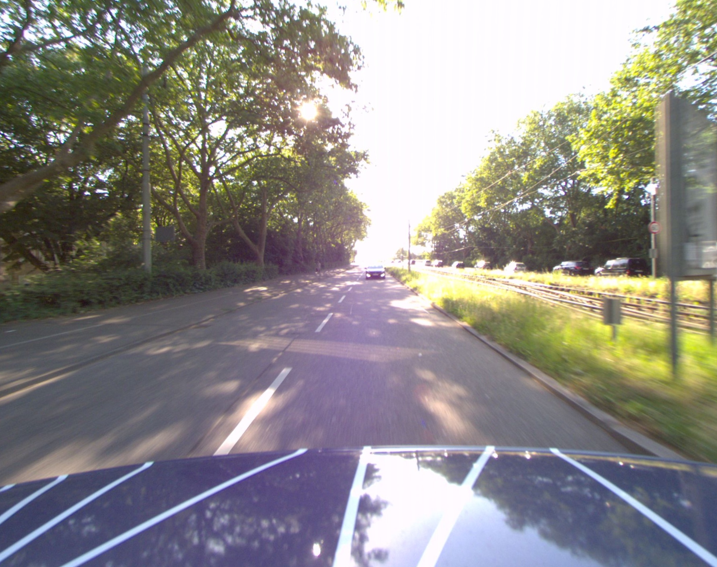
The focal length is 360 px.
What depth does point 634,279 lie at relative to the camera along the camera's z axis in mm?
16739

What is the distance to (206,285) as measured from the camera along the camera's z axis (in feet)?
68.5

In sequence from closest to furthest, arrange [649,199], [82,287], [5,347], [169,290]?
[5,347] < [82,287] < [169,290] < [649,199]

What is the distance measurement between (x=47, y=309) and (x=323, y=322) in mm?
8500

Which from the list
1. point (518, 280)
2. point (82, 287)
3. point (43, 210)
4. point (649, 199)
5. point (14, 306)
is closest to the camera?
point (14, 306)

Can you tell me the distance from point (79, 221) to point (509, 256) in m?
53.9

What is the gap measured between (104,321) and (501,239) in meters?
60.7

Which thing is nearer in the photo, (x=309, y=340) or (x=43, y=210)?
(x=309, y=340)

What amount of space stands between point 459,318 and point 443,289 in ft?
19.9

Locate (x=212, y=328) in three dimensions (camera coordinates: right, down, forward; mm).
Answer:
(-4107, 1255, 10474)

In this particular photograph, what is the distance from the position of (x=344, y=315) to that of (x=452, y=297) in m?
4.33

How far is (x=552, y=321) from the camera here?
798cm

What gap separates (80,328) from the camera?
1014cm

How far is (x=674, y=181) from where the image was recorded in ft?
11.6

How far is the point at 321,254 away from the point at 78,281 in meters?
52.0

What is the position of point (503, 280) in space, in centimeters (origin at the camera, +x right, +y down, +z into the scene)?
(1103, -26, 2735)

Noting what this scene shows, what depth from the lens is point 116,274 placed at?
1434cm

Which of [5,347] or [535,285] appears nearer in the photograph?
[5,347]

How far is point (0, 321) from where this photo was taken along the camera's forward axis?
9602 millimetres

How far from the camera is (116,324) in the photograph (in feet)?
35.2

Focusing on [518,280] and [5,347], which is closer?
[5,347]

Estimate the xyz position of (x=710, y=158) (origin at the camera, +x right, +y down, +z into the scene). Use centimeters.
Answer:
(404, -143, 399)

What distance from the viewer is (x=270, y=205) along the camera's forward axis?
35675mm
